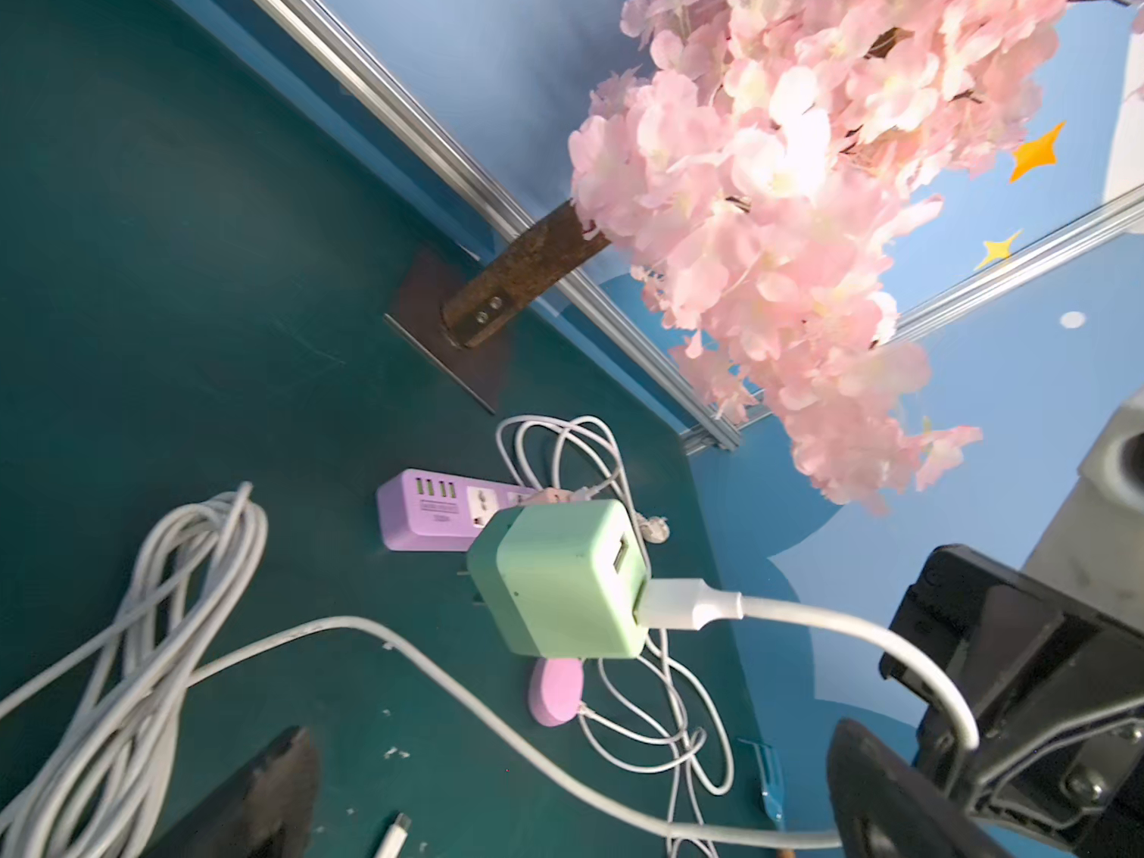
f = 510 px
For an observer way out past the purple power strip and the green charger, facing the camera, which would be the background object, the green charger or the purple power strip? the green charger
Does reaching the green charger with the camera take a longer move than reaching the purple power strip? no
